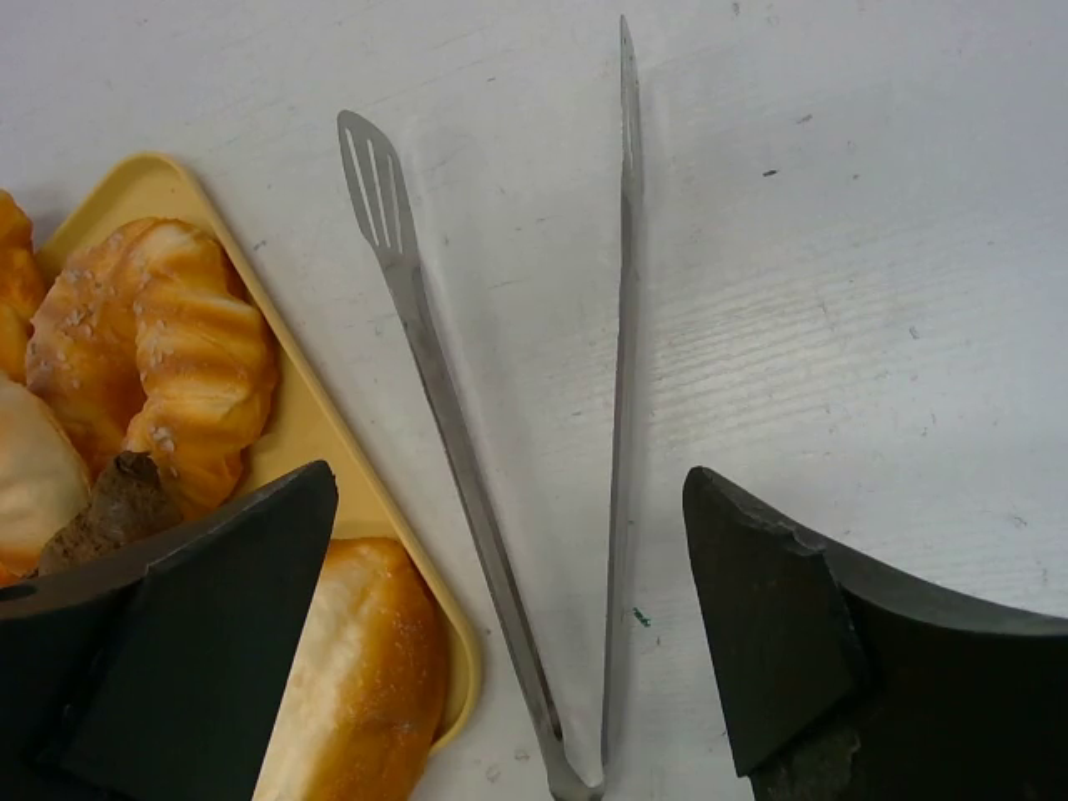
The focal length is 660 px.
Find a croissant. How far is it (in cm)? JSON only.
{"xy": [151, 357], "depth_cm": 26.2}
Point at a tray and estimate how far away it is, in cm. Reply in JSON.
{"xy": [146, 184], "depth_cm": 32.0}
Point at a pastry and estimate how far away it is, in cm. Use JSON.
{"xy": [357, 721], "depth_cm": 21.4}
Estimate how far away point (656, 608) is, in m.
0.237
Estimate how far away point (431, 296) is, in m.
0.272
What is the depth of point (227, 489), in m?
0.277
